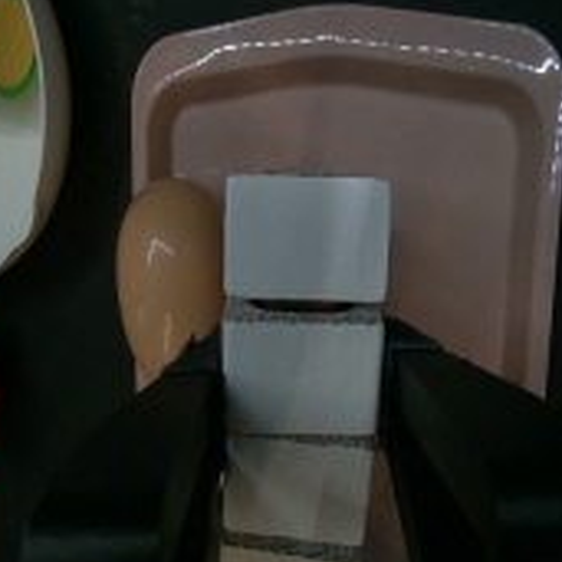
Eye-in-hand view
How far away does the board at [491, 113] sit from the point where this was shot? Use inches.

6.9 in, roughly.

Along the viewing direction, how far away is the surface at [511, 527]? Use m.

0.072 m from the camera.

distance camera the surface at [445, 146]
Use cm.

Estimated at 18.2 cm.

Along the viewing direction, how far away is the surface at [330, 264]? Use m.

Roughly 0.107 m.

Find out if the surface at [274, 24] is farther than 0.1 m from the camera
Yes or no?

Yes

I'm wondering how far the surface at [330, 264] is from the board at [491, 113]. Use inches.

Just about 3.9 in.

